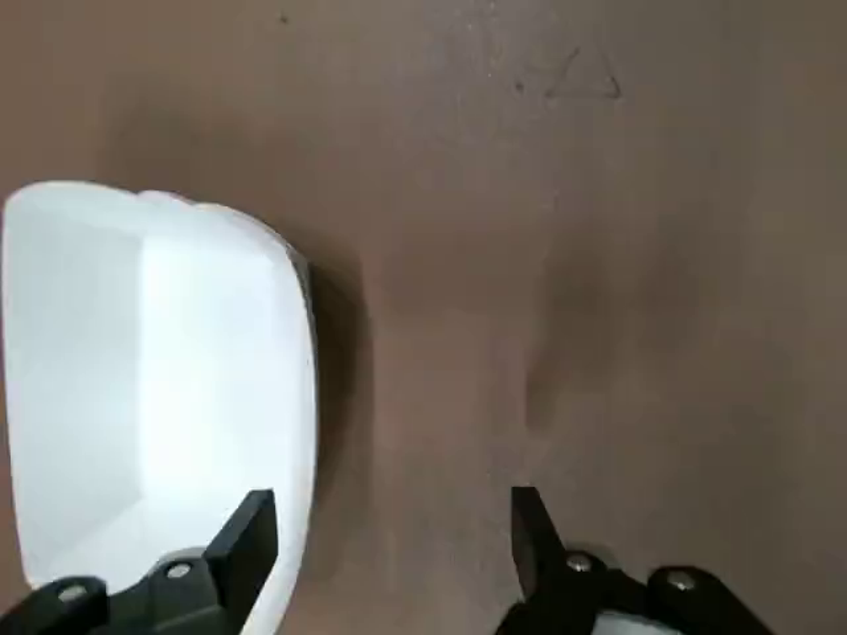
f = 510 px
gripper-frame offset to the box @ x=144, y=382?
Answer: Left: 0.103 meters, up: 0.024 meters and forward: 0.050 meters
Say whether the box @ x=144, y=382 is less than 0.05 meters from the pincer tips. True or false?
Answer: False
